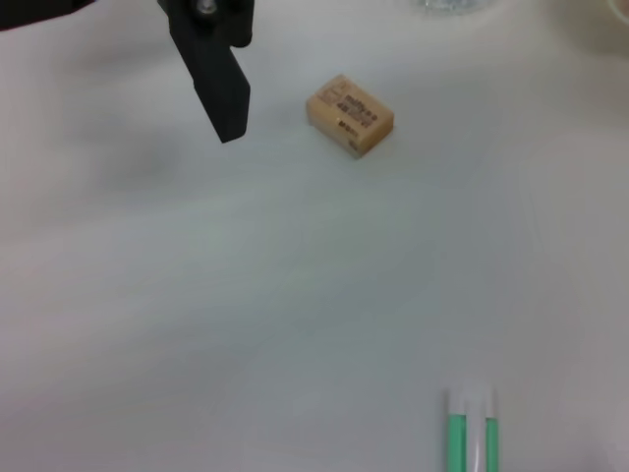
> what is distance of point <284, 379> to the camera
(Unit: m) Digits only.
0.213
> Where along the depth axis is point <461, 224>, counting from the camera? (Unit: m) Digits only.
0.237
> Now find how far point <461, 224> is from point <90, 275>. (Unit: m) Digits only.
0.148
> Verify: point <610, 152> has smaller depth from the camera than point <112, 391>.
no
> How long would a straight line from point <15, 236> to point <404, 190> be? (Unit: m) Digits only.
0.160
